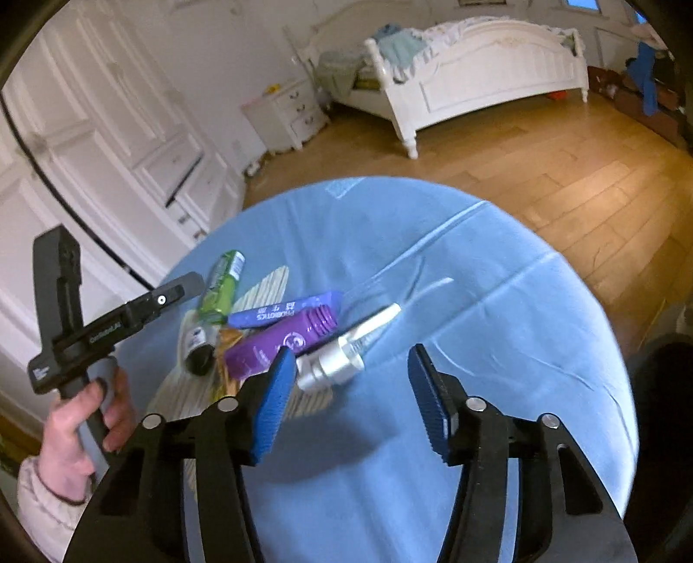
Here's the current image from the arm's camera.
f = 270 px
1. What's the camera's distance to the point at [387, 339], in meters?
0.162 m
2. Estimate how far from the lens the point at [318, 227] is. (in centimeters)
25.3 cm
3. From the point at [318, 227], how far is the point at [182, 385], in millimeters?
206 mm
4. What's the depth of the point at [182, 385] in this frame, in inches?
8.3 in
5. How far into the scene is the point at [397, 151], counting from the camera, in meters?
1.427 m
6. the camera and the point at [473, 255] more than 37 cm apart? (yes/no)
no
